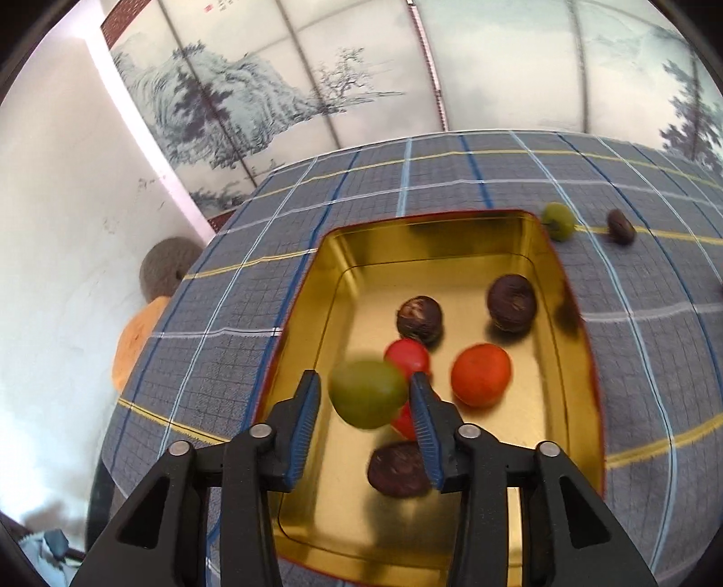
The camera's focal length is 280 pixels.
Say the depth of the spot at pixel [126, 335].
About 26.6 inches from the camera.
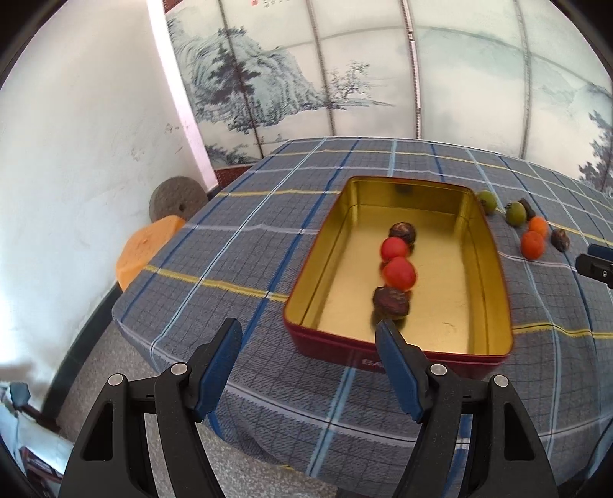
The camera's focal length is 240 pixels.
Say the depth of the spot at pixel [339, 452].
About 4.9 inches from the camera.
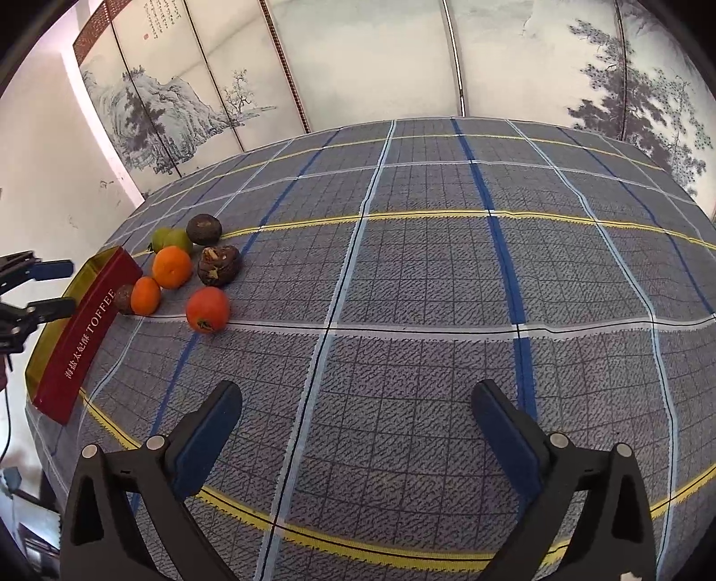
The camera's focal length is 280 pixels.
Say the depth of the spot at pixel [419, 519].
About 3.2 inches from the camera.
